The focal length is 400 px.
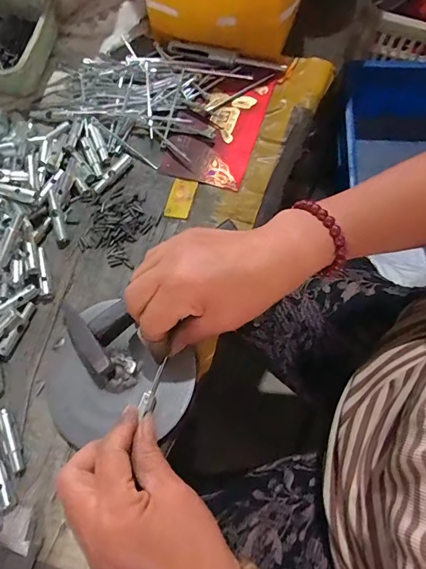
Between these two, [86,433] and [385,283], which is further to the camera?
[385,283]

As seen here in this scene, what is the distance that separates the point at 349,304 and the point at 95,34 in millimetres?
457

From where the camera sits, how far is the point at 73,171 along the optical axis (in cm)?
41.1

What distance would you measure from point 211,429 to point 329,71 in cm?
74.8

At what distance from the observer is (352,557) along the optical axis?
15.06 inches

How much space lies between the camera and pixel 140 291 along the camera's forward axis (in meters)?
0.296

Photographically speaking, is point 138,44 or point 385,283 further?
point 385,283

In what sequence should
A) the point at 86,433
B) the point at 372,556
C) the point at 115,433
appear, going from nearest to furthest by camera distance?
1. the point at 115,433
2. the point at 86,433
3. the point at 372,556

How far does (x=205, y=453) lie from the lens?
90.3cm

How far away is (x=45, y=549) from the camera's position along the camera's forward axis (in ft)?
1.001

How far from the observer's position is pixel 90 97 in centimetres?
44.4

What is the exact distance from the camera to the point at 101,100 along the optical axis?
0.440 metres

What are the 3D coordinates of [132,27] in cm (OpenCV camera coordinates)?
(-9.8, -31.1, 48.8)

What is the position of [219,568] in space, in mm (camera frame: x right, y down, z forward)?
(4, 179, 254)

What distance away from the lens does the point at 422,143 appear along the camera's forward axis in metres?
0.970

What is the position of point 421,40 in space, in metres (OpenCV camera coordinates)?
(0.459, -0.535, 0.887)

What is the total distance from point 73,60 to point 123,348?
35.6cm

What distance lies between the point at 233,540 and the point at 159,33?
582 mm

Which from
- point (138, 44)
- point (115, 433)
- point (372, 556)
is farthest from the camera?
point (138, 44)

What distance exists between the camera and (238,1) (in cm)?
39.7

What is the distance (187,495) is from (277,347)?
270 millimetres

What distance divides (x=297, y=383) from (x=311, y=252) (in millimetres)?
304

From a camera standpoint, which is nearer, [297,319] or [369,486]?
[369,486]
